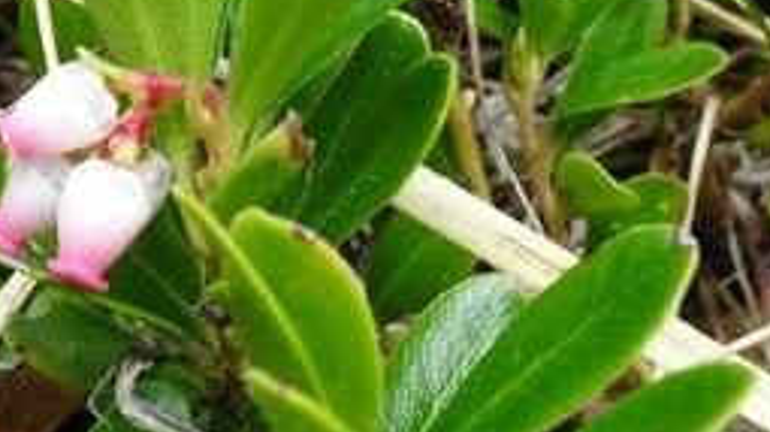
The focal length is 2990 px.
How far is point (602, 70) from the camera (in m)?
0.172
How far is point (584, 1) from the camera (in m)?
0.175
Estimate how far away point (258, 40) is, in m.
0.139
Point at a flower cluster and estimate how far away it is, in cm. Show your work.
Position in the image: (77, 185)
Endpoints: (73, 61), (80, 285)
Size in pixels = sqrt((80 - 73)^2 + (285 - 61)^2) = 224 px
Physical size: about 1.1 cm
Depth = focal length * physical size / size in pixels = 2990 * 1.1 / 224 = 14.7 cm
